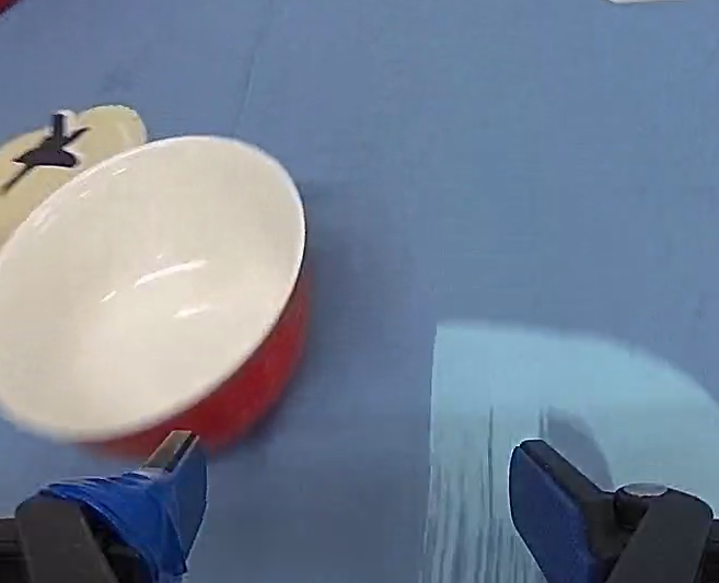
Input: Along the viewing direction, how far away is the surface at 91,550, in meters? Tell me briefly.
Output: The estimated depth of the surface at 91,550 from the camera is 0.084m.
Input: Along the viewing direction, how far away is the surface at 176,63, in meters? Tell me briefly.
Output: The estimated depth of the surface at 176,63 from the camera is 0.396m.
Input: Along the viewing direction, how far away is the surface at 389,387, in meters? Tell me briefly.
Output: The estimated depth of the surface at 389,387 from the camera is 0.254m.
Input: Along the viewing direction, how far away is the surface at 24,385, in meters? Tell me briefly.
Output: The estimated depth of the surface at 24,385 from the camera is 0.230m.
Input: Along the viewing direction, how far away is the surface at 234,78, in meters? Tell me briefly.
Output: The estimated depth of the surface at 234,78 from the camera is 0.375m.
